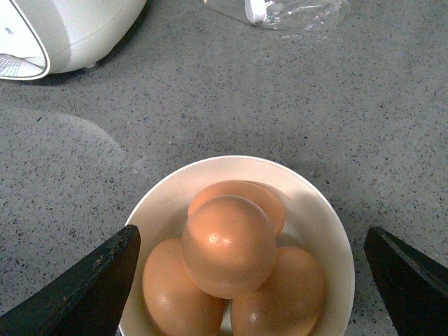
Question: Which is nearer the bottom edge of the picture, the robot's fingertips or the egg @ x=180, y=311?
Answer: The egg @ x=180, y=311

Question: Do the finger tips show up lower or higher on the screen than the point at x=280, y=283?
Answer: Higher

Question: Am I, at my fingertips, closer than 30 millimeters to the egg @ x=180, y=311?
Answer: No

